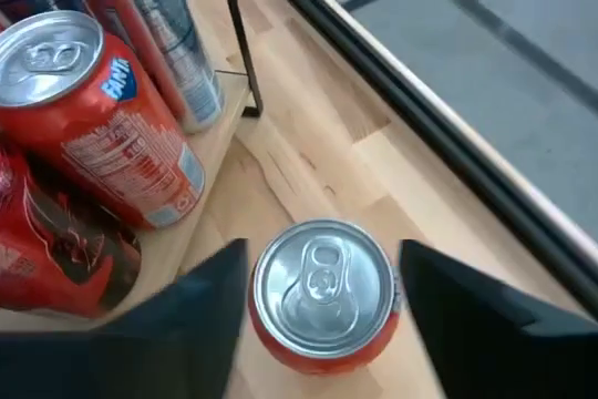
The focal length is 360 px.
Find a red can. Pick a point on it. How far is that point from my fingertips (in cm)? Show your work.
Where the fingertips would meet: at (333, 258), depth ≈ 10.9 cm
Red can: at (61, 81), depth ≈ 14.1 cm
Ahead = object depth - fingertip depth = 14.1 - 10.9 = 3.2 cm
Right of the fingertips ≈ -10.4 cm
Down from the fingertips ≈ -6.4 cm
Total distance = √(ahead² + right² + down²) = √(3.2² + (-10.4)² + (-6.4)²) = 12.6 cm
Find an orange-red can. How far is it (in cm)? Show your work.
Position in the image: (325, 287)
Edges: (323, 220), (323, 374)
Size in the image = 374 - 220 = 154 px
Physical size ≈ 5.9 cm
Distance = focal length · physical size / size in the image = 360 · 5.9 / 154 = 13.8 cm
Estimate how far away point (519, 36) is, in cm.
148.7
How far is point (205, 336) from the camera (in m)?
0.068
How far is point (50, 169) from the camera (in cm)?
16.0
